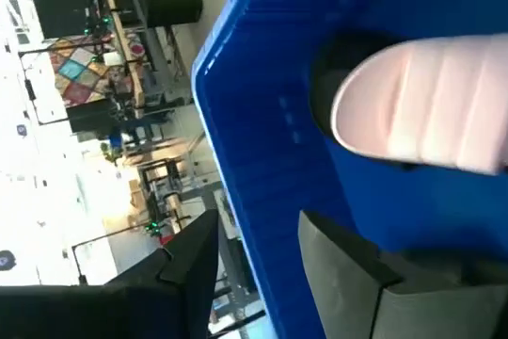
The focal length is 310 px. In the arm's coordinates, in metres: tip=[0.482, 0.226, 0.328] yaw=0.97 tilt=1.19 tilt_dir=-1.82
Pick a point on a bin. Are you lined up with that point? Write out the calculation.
Bin: at (254, 188)
Where the gripper would land, going straight down: right of the image
Error right in the image ≈ -0.243 m
Error up in the image ≈ -0.221 m
Image right, in the arm's axes = (cos(yaw), sin(yaw)) = (cos(0.97), sin(0.97)) = (0.565, 0.825)
Image up, in the arm's axes = (-sin(yaw), cos(yaw)) = (-0.825, 0.565)
Move = error right * image right + error up * image up = -0.243 * (0.565, 0.825) + (-0.221) * (-0.825, 0.565) = (0.045, -0.325) m
Target = tip + move = (0.482, 0.226) + (0.045, -0.325) = (0.527, -0.099) m
Length of the move = sqrt(0.045^2 + (-0.325)^2) = 0.328 m
Lined up (within 0.02 m)? 0.328 >= 0.02, so no
